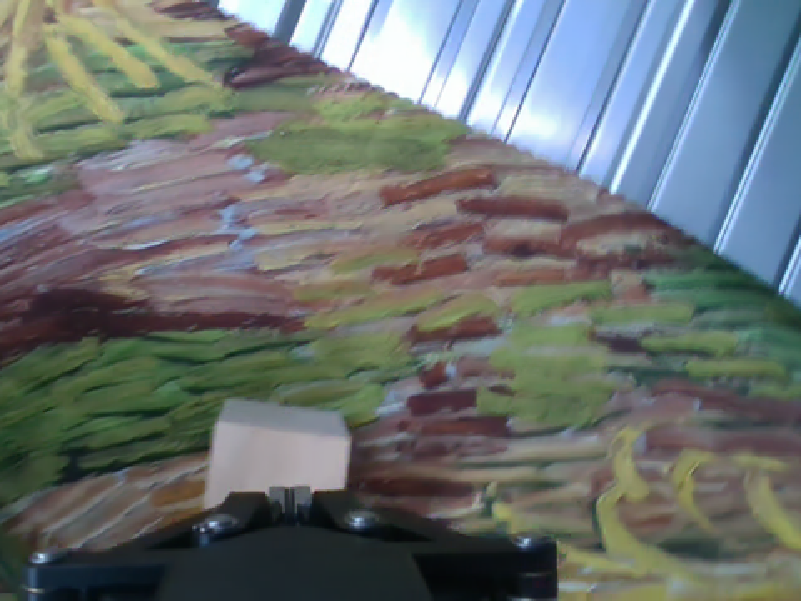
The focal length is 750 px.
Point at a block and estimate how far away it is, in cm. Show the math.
Pixel: (282, 444)
Opposite edges: (211, 454), (349, 454)
Apparent size = 349 - 211 = 138 px
Physical size ≈ 6.0 cm
Distance = focal length × physical size / apparent size = 750 × 6.0 / 138 = 32.6 cm
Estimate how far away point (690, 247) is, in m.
0.378
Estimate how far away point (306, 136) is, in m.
0.380
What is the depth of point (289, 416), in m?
0.359
